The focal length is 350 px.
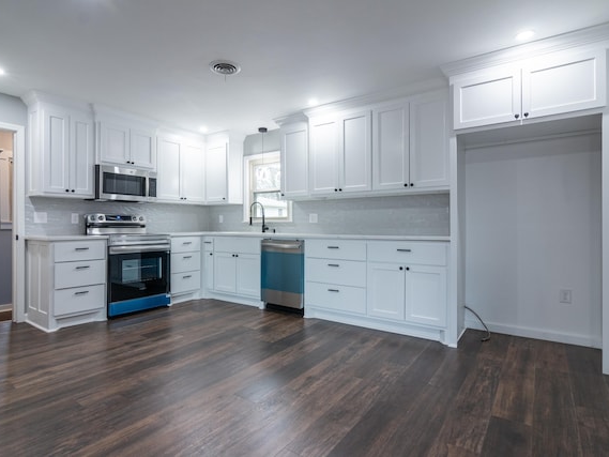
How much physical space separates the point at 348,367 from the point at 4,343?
300 cm

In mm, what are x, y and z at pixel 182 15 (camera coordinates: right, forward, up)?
(-798, 2244, 1391)

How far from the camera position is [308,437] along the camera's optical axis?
1687 mm

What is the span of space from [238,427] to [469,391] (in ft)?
4.68

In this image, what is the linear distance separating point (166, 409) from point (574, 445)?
6.70 ft

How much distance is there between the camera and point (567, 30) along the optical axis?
8.08ft

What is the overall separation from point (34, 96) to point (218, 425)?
3.73m

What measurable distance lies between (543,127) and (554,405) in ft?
6.76

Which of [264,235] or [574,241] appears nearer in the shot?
[574,241]

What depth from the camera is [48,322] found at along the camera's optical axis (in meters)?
3.33

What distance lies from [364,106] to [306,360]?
260 centimetres

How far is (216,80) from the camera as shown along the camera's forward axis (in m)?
3.26

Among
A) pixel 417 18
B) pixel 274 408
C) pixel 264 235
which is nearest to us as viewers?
pixel 274 408

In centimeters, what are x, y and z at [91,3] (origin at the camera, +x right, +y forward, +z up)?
(-131, 210, 138)

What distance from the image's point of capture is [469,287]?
3500mm

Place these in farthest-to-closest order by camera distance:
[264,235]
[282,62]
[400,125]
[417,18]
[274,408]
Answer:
[264,235]
[400,125]
[282,62]
[417,18]
[274,408]

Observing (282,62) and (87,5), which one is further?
(282,62)

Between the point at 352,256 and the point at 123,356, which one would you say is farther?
the point at 352,256

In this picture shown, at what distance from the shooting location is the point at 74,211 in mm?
4037

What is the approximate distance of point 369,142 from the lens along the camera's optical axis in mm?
3669

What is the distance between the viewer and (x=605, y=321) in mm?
2480

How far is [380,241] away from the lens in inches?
133

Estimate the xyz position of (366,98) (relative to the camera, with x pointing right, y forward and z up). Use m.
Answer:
(0.65, 3.65, 1.35)
